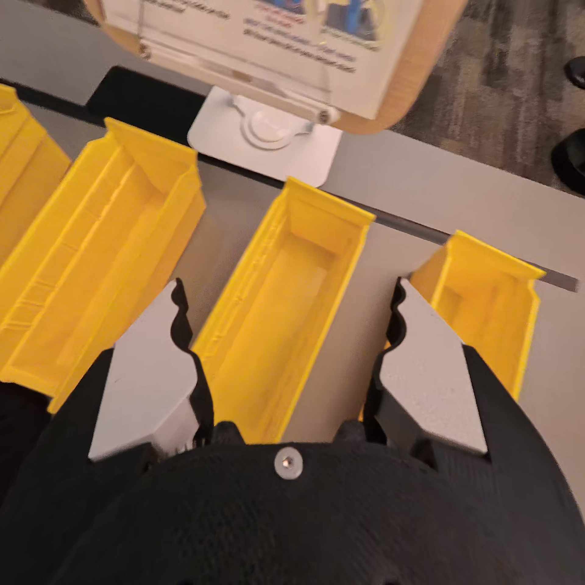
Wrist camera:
What's the depth to the point at (361, 550)? Roughly is fine.
Answer: 4 cm
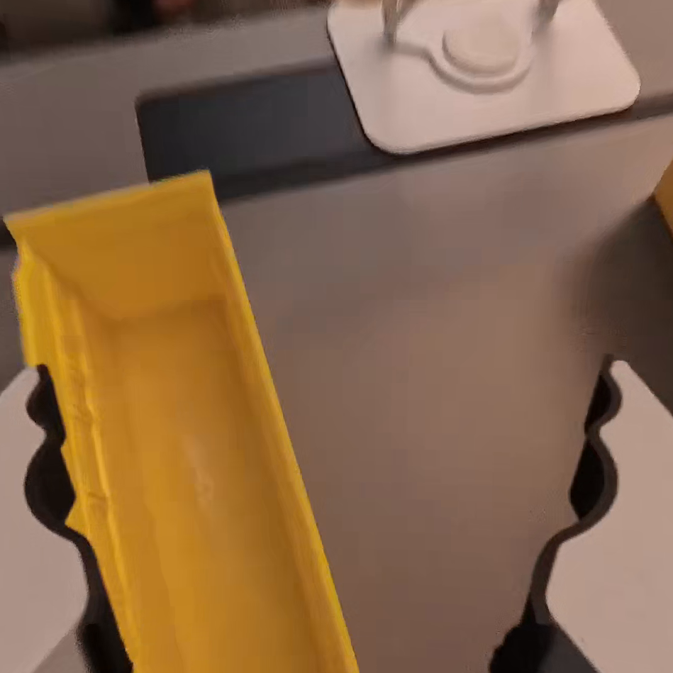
What's the depth to the point at (621, 501)?
Options: 5 cm | 8 cm | 3 cm | 14 cm
Answer: 8 cm
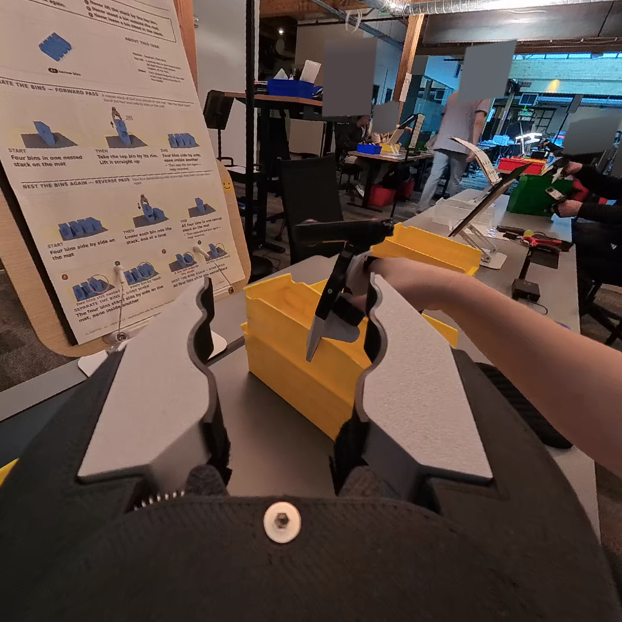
What's the depth to the point at (28, 366)?
Options: 140 cm | 82 cm | 239 cm | 48 cm
Answer: 140 cm
